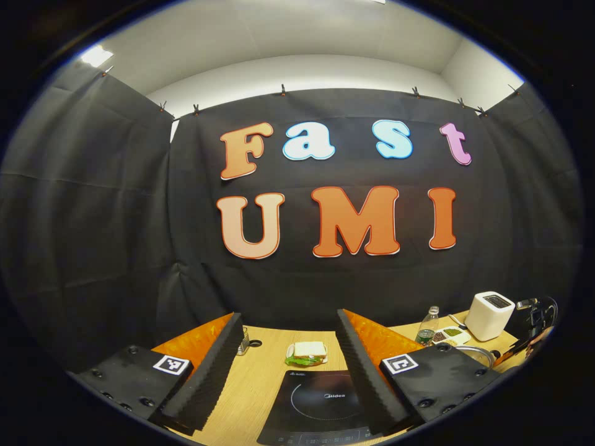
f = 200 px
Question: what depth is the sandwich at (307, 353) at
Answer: From the lens, the sandwich at (307, 353) is about 47.8 centimetres away.

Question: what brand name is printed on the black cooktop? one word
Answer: midea

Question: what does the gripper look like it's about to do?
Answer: pick up the sandwich

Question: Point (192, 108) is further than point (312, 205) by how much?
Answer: The difference in camera distance, point (192, 108) minus point (312, 205), is 23.3 centimetres.

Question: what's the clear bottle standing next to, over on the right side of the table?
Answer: a white boxy device

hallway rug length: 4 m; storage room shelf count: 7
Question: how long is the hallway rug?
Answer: 4 m

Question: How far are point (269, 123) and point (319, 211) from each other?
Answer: The Euclidean distance from point (269, 123) to point (319, 211) measures 53.6 centimetres.

